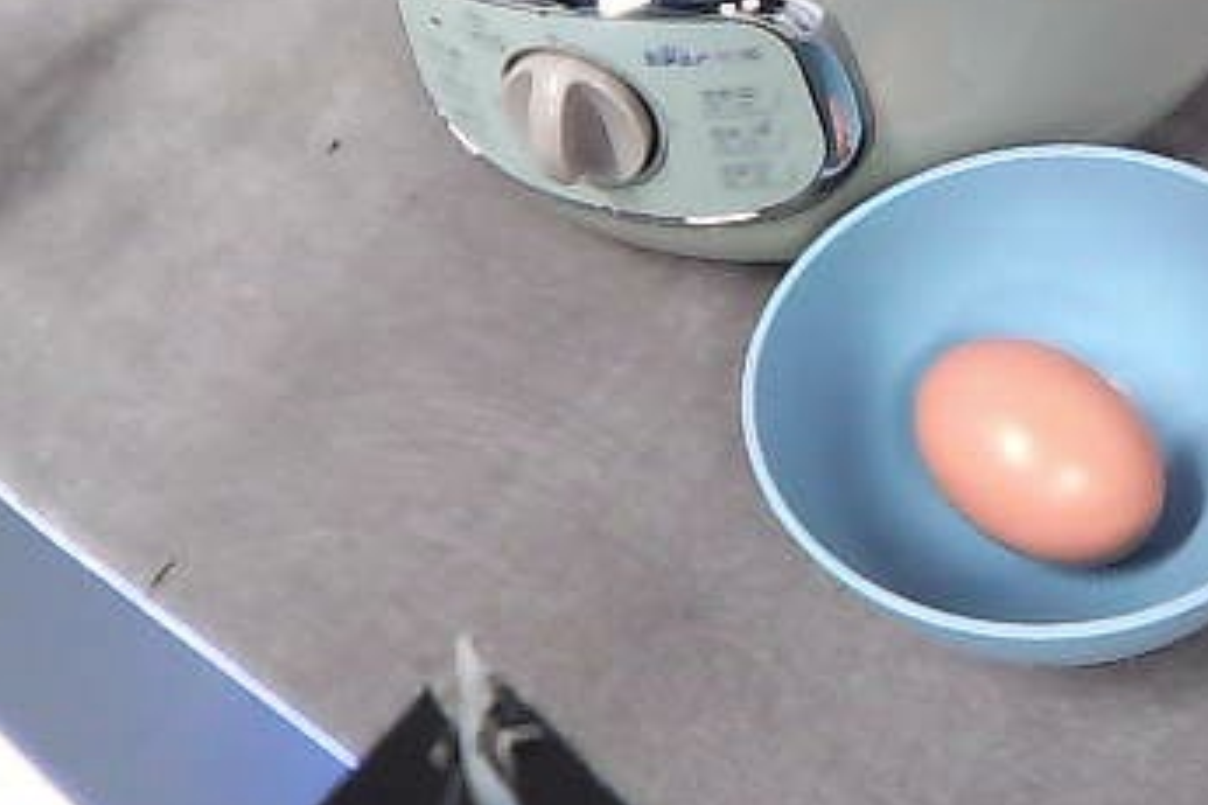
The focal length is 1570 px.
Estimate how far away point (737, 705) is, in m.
0.370
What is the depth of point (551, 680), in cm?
39.0
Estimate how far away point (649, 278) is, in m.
0.445
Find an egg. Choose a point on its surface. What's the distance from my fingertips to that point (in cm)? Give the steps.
Where the fingertips would meet: pixel (471, 723), depth ≈ 13.4 cm
Egg: pixel (1045, 453), depth ≈ 33.3 cm
Ahead = object depth − fingertip depth = 33.3 − 13.4 = 19.9 cm
Right of the fingertips ≈ 12.0 cm
Down from the fingertips ≈ -1.9 cm
Straight-line distance = √(ahead² + right² + down²) = √(19.9² + 12.0² + (-1.9)²) = 23.3 cm
